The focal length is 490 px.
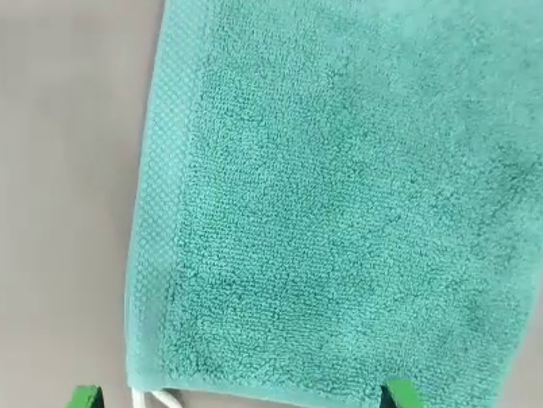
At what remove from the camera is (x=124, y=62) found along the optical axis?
184mm

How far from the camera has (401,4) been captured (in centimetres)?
18.8

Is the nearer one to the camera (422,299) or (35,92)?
(35,92)

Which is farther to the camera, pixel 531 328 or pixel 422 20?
pixel 531 328

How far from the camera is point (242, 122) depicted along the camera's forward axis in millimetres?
190

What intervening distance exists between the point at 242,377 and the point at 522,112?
17.1 centimetres

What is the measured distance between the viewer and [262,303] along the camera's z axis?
199mm

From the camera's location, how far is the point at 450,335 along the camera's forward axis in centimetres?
20.8

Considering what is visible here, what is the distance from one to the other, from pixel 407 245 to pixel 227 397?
0.103 m

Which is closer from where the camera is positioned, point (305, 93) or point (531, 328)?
point (305, 93)

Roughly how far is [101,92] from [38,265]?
0.255 ft

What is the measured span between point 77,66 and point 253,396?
0.159 meters

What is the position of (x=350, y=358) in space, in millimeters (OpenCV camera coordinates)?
(35, 67, 206)

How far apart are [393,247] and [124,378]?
0.429 feet

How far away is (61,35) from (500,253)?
0.210m

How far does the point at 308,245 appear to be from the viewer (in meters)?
0.198

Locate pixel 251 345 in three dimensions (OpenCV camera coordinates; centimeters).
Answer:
(-0.8, 6.0, 20.1)

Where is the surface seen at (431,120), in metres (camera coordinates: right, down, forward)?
(0.067, -0.035, 0.196)

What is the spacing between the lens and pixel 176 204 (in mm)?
192

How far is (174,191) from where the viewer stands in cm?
19.1

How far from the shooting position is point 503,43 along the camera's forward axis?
19.3 cm
